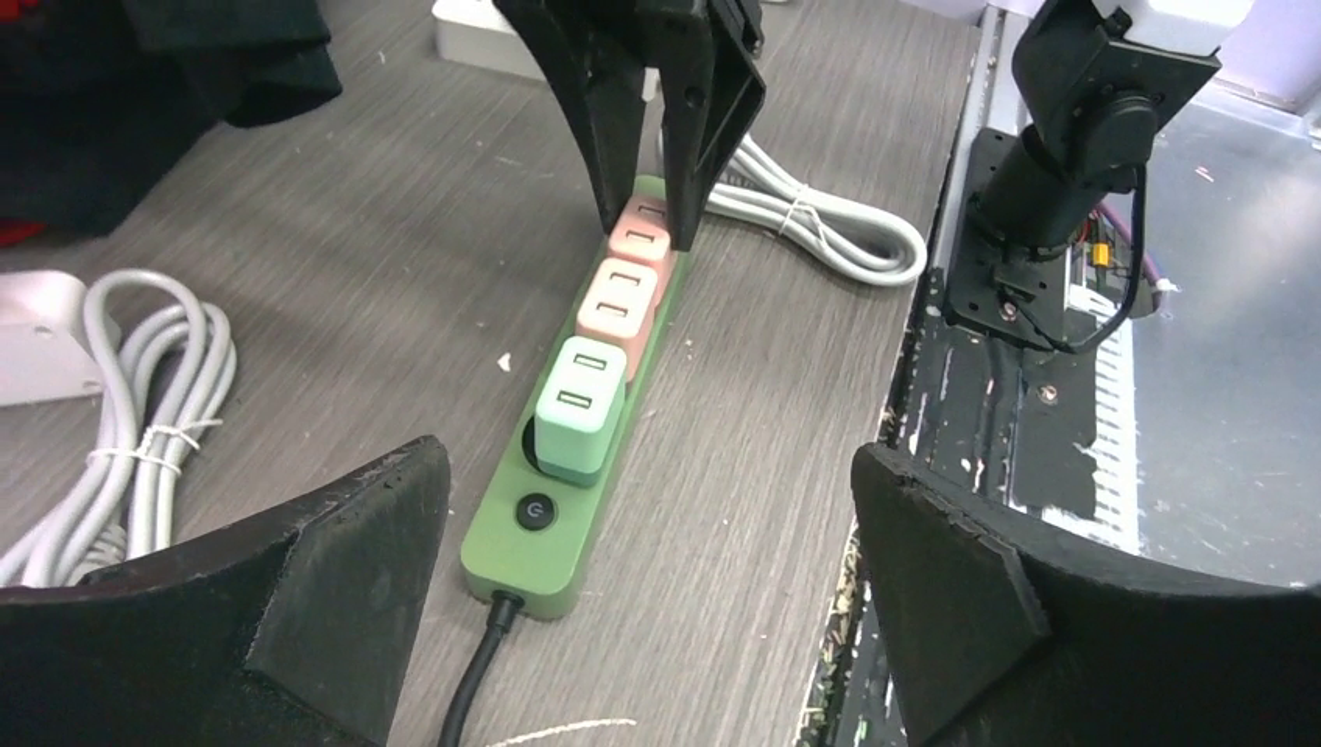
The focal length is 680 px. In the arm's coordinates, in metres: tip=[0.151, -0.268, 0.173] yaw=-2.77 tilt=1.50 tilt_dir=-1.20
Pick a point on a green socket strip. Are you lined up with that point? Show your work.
Green socket strip: at (521, 561)
Spot straight below the gripper: (610, 645)
Error right in the image ~ -0.037 m
Error up in the image ~ 0.021 m
Image right, in the arm's axes = (cos(yaw), sin(yaw)) = (cos(-2.77), sin(-2.77)) = (-0.932, -0.363)
Image up, in the arm's axes = (-sin(yaw), cos(yaw)) = (0.363, -0.932)
Move = error right * image right + error up * image up = -0.037 * (-0.932, -0.363) + 0.021 * (0.363, -0.932) = (0.042, -0.006) m
New position = tip + move = (0.151, -0.268) + (0.042, -0.006) = (0.193, -0.274) m
Distance to move = sqrt(0.042**2 + (-0.006)**2) = 0.042 m
Lined up (within 0.02 m)? 0.042 >= 0.02, so no
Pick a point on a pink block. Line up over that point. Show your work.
Pink block: at (639, 237)
Spot straight below the gripper: (610, 645)
Error right in the image ~ 0.001 m
Error up in the image ~ 0.151 m
Image right, in the arm's axes = (cos(yaw), sin(yaw)) = (cos(-2.77), sin(-2.77)) = (-0.932, -0.363)
Image up, in the arm's axes = (-sin(yaw), cos(yaw)) = (0.363, -0.932)
Move = error right * image right + error up * image up = 0.001 * (-0.932, -0.363) + 0.151 * (0.363, -0.932) = (0.054, -0.141) m
New position = tip + move = (0.151, -0.268) + (0.054, -0.141) = (0.205, -0.409) m
Distance to move = sqrt(0.054**2 + (-0.141)**2) = 0.151 m
Lined up before the move (within 0.02 m)? 0.151 >= 0.02, so no
